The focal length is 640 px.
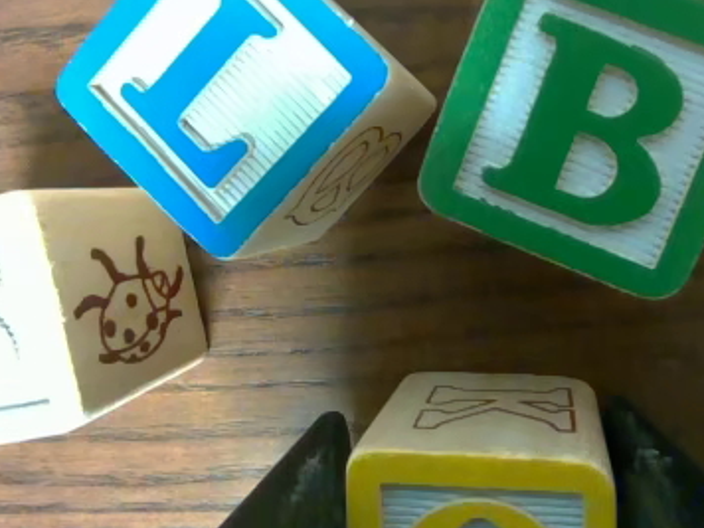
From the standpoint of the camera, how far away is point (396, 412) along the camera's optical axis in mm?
85

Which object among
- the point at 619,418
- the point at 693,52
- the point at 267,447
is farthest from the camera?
the point at 267,447

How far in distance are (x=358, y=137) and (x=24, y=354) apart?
48 mm

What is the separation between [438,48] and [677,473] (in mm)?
67

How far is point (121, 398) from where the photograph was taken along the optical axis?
0.091 meters

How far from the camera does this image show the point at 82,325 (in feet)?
0.282

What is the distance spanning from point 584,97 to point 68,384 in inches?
2.71

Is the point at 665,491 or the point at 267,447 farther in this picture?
the point at 267,447

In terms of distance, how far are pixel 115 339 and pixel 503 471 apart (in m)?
0.053

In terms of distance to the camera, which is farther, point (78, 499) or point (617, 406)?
point (78, 499)

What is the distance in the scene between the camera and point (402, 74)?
7.5 centimetres

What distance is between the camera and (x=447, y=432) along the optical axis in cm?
7.7

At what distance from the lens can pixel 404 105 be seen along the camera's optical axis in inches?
3.16

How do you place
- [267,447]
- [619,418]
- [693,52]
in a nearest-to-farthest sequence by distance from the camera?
[693,52], [619,418], [267,447]

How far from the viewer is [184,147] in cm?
7.6

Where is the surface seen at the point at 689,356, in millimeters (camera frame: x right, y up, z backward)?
(50, -14, -90)

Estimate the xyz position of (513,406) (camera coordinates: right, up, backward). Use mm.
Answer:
(21, -19, -84)

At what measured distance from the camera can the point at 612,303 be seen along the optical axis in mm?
92

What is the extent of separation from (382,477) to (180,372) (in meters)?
0.045

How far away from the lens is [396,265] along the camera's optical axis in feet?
0.333

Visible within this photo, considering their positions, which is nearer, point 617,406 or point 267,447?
point 617,406

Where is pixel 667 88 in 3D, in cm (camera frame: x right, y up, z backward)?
(3.2, 1.8, -6.0)
